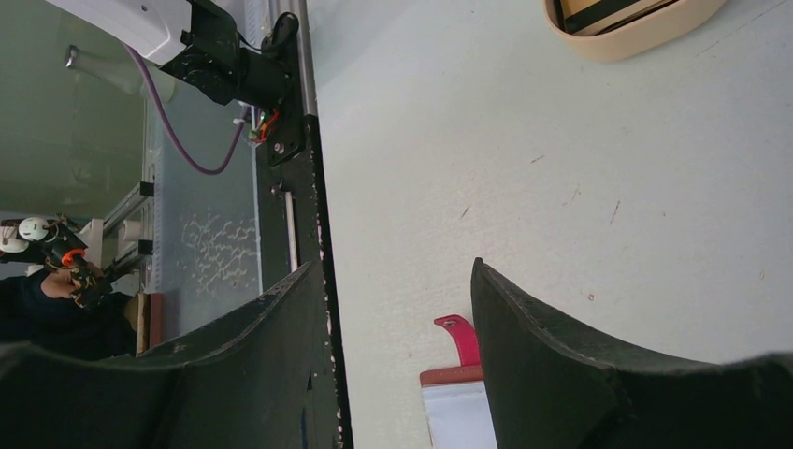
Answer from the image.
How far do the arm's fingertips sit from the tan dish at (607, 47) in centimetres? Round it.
21cm
